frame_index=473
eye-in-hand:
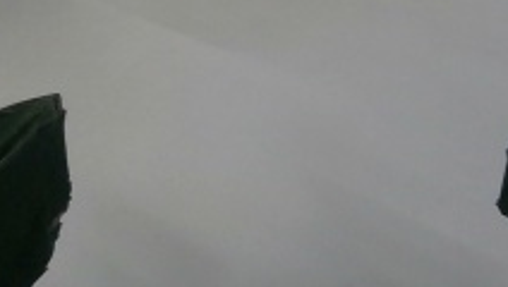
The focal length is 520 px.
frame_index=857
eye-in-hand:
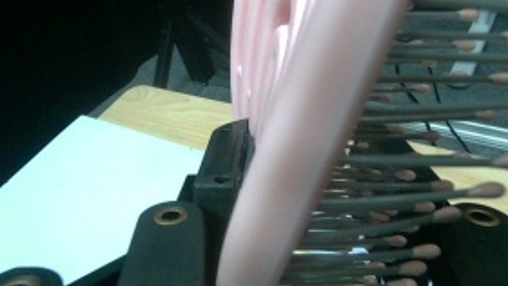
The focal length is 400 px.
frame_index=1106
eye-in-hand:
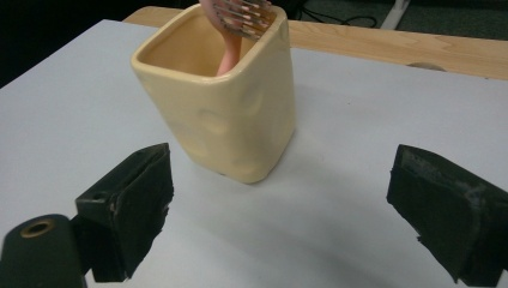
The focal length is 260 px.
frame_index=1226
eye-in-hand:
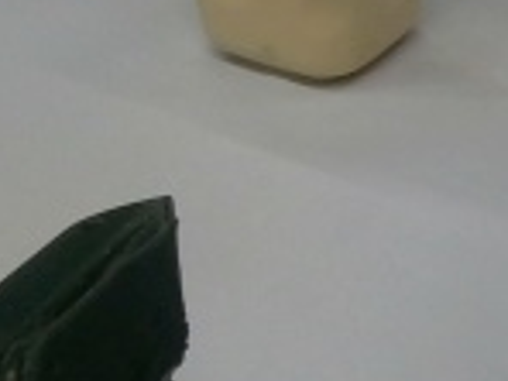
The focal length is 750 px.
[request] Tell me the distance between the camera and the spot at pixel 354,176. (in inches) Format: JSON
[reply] {"estimate_in": 10.5}
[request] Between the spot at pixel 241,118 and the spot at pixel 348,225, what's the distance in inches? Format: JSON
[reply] {"estimate_in": 3.2}
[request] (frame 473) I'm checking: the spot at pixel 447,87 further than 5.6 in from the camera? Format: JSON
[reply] {"estimate": true}
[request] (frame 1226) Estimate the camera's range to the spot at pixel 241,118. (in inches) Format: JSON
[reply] {"estimate_in": 12.0}
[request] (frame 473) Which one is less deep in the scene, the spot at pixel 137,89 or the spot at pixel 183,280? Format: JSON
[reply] {"estimate": "spot at pixel 183,280"}
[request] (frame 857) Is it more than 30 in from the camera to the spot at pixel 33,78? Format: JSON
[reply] {"estimate": true}
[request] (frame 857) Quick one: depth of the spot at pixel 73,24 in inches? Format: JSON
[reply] {"estimate_in": 47.6}
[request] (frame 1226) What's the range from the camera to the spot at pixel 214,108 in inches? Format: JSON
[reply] {"estimate_in": 12.4}
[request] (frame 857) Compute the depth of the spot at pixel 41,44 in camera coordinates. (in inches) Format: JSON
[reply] {"estimate_in": 44.3}
